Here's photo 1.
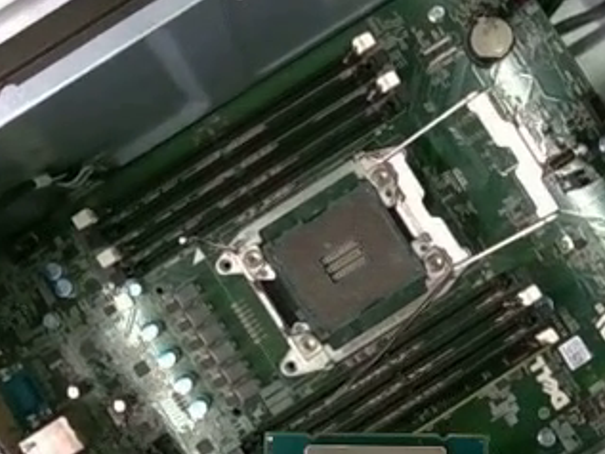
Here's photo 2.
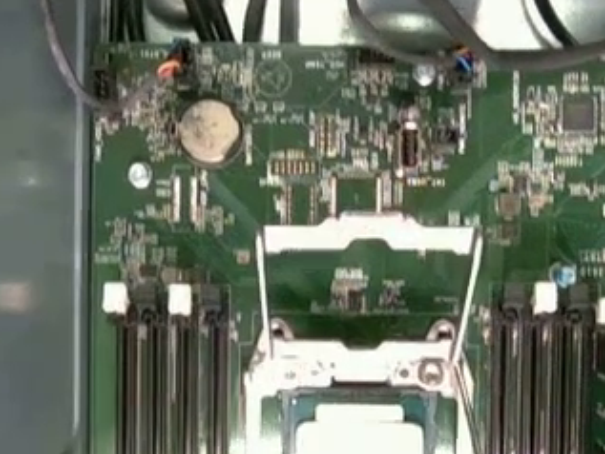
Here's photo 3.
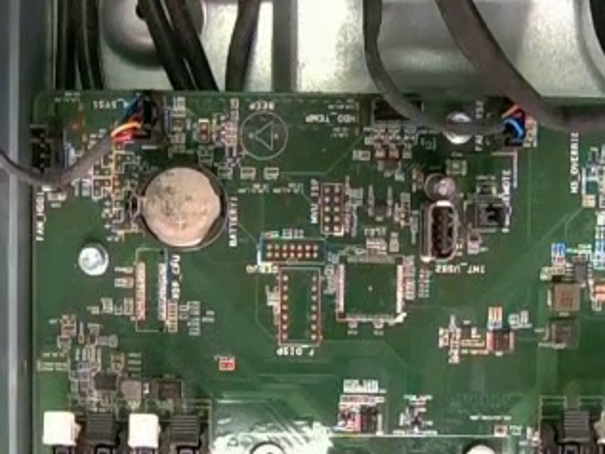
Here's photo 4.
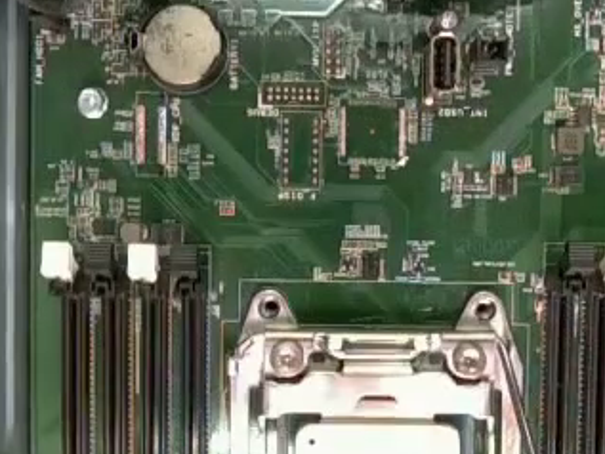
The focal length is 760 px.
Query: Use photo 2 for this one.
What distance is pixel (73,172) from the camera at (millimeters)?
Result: roughly 249mm
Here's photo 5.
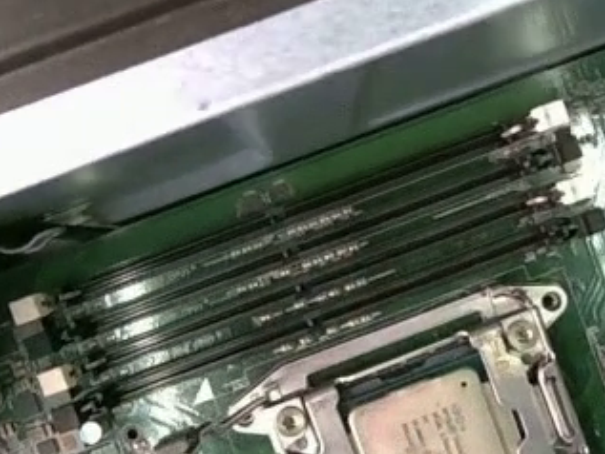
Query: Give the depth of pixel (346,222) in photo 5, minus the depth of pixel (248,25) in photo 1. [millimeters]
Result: -70mm
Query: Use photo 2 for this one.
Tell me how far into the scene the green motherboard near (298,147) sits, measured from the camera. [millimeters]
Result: roughly 254mm
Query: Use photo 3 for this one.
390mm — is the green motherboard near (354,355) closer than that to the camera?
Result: yes
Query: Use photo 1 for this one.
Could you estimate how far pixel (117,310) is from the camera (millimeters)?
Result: roughly 352mm
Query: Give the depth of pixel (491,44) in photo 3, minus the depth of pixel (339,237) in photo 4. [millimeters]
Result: -54mm
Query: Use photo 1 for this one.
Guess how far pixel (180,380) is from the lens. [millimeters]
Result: roughly 342mm
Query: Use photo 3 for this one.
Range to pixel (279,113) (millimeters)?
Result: roughly 198mm
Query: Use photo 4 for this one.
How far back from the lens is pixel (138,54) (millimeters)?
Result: roughly 192mm
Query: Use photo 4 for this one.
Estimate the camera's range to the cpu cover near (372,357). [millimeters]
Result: roughly 189mm
